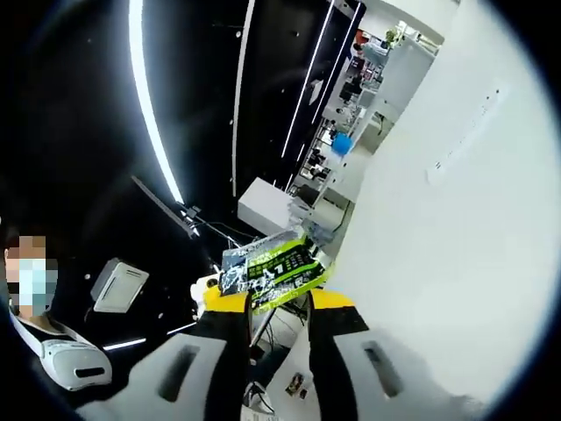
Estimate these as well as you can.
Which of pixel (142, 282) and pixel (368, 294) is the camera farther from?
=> Pixel (142, 282), by depth.
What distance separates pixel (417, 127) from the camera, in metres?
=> It's about 0.43 m away.
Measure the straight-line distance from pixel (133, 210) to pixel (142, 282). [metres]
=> It's about 1.31 m.
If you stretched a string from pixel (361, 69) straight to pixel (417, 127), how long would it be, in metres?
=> My estimate is 4.14 m.
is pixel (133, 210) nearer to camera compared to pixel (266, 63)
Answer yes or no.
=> Yes.
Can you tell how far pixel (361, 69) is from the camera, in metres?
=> I'd estimate 2.99 m.
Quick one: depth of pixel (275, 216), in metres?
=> It's roughly 4.57 m from the lens.
